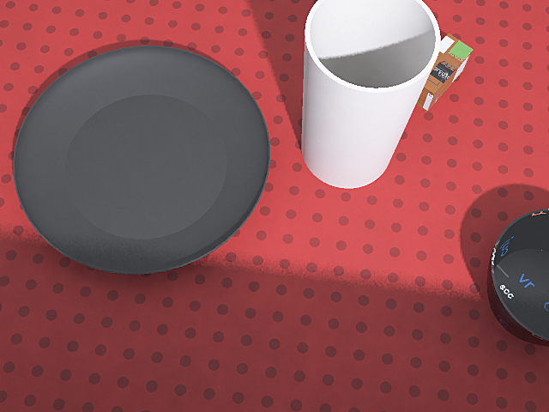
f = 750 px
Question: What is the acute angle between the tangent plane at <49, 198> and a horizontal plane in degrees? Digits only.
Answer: 22

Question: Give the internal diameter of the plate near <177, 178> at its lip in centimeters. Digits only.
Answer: 28

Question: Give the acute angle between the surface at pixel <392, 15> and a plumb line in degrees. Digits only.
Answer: 2

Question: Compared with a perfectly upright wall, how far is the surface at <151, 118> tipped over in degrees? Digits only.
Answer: 90

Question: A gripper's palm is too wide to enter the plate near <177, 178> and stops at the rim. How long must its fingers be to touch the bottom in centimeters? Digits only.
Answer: 3

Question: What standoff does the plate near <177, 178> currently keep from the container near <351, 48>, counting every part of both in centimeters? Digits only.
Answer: 4

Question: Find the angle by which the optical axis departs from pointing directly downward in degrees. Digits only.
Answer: 23

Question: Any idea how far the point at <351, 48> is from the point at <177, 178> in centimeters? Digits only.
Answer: 24

